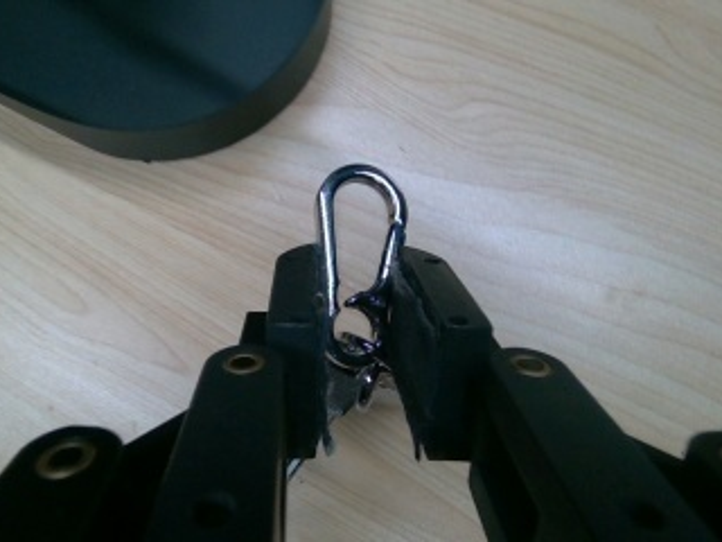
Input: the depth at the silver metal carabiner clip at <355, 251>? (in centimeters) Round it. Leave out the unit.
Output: 20
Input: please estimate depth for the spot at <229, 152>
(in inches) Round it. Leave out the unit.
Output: 8
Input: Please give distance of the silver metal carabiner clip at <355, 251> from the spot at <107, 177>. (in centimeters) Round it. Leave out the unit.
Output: 11
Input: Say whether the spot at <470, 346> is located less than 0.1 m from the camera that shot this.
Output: Yes
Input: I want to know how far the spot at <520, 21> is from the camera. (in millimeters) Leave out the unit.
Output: 228
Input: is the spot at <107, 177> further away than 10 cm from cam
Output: Yes
